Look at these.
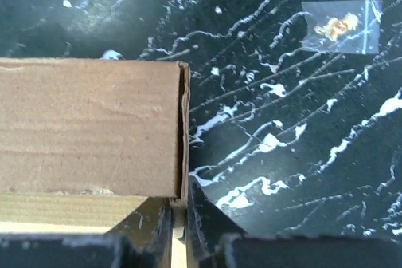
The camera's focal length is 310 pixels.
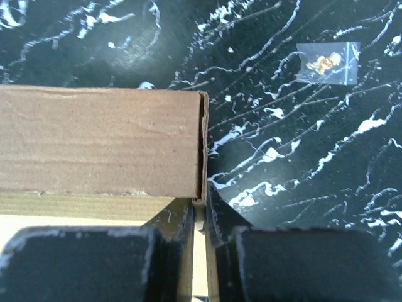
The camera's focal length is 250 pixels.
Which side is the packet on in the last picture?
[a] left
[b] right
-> [b] right
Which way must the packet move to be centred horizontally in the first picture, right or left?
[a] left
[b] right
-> [a] left
